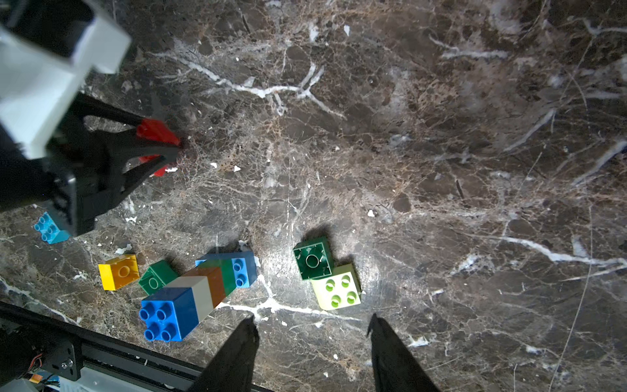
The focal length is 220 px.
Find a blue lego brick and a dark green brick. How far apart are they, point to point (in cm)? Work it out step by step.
Blue lego brick: at (168, 313), depth ~ 16.6 cm
Dark green brick: at (312, 252), depth ~ 21.6 cm
Offset across the image ~ 11.4 cm
Depth offset = 21.6 - 16.6 = 5.0 cm
Straight-line distance = sqrt(offset across the image**2 + depth offset**2) = sqrt(11.4**2 + 5.0**2) = 12.4 cm
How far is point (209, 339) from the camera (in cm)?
28.8
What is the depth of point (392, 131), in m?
0.20
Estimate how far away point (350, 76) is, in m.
0.20
